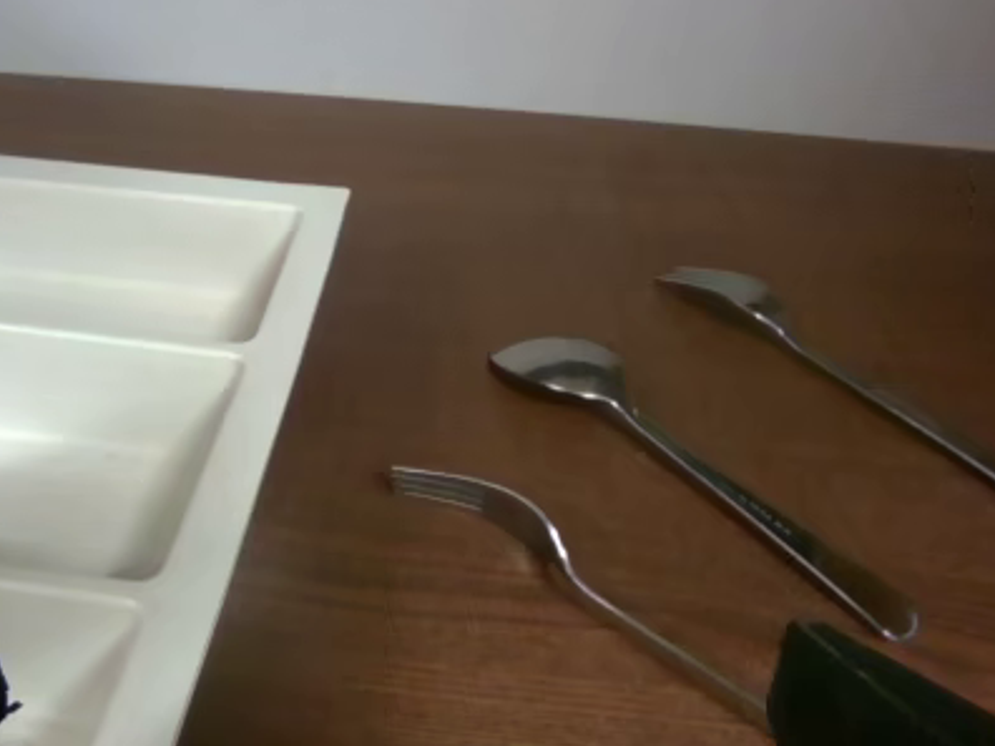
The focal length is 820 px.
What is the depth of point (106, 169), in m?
0.38
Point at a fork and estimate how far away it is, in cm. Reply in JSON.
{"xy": [727, 290], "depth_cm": 40.3}
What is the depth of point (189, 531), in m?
0.23
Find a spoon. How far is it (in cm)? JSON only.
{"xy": [554, 365], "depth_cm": 35.6}
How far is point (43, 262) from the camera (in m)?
0.40
